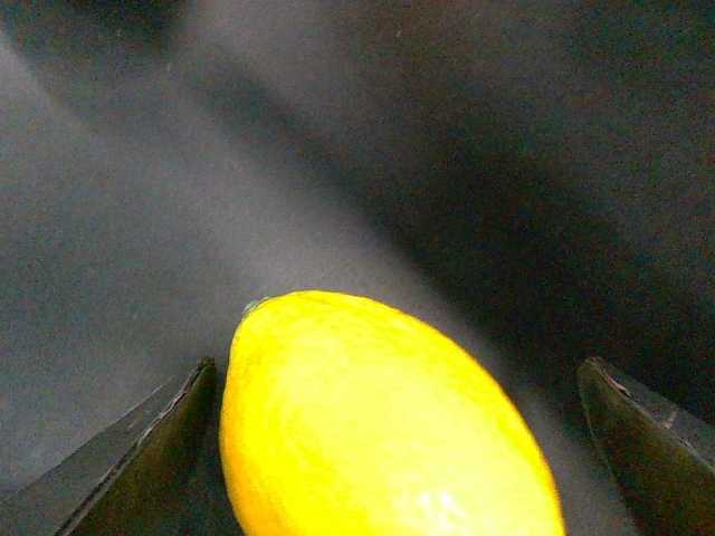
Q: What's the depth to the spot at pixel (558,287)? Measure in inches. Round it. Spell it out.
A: five inches
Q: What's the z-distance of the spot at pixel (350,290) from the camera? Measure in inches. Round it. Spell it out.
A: five inches
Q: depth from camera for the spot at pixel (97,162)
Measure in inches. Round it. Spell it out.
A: five inches
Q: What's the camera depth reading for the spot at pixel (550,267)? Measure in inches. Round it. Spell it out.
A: five inches
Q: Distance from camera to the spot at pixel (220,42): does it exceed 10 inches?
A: no
